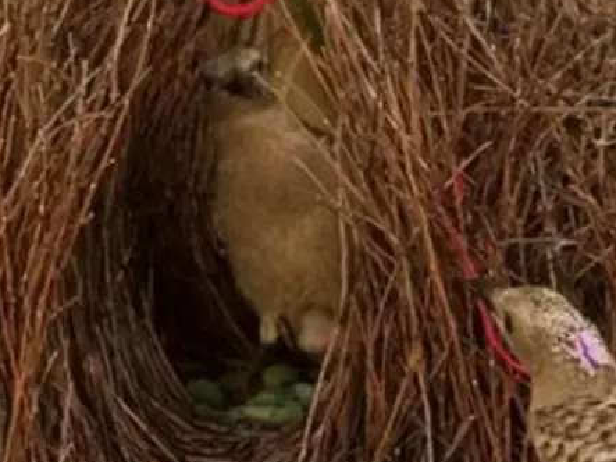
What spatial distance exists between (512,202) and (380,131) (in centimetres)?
16

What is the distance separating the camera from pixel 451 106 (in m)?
2.69

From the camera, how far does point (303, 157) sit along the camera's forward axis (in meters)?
3.23

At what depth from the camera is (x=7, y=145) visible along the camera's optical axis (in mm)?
2712

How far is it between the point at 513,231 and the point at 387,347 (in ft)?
0.69

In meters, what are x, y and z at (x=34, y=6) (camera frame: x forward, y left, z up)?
(2.75, 0.30, 0.25)

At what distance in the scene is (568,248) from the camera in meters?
2.71

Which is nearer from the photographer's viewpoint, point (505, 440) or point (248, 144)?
point (505, 440)

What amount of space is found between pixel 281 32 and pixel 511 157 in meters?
0.81

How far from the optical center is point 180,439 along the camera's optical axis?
10.4ft

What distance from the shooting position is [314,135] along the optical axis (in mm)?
3271

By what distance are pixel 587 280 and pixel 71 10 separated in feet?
2.19

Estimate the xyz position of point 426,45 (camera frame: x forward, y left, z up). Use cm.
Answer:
(268, -13, 20)

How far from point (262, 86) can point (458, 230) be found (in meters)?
0.64

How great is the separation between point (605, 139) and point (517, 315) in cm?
23

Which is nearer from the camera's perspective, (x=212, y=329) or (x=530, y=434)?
(x=530, y=434)

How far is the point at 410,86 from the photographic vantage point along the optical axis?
2649mm

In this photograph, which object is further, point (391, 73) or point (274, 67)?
point (274, 67)

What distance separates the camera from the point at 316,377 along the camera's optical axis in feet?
11.1

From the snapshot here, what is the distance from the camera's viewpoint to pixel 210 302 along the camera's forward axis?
354 centimetres

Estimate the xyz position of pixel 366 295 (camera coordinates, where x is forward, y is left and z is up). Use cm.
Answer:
(284, -7, -7)
